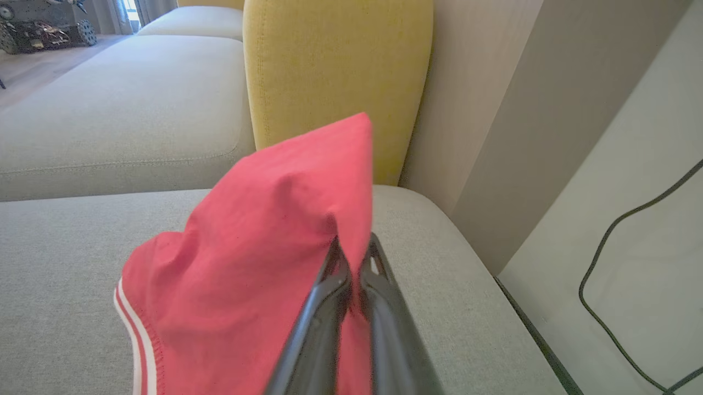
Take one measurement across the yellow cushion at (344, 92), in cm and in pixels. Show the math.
Physical size: about 29.8 cm
Edges: (248, 92), (421, 92)
Size in pixels = 421 - 248 = 173 px
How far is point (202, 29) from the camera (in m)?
1.378
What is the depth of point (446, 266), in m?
0.336
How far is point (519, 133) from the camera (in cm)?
38.0
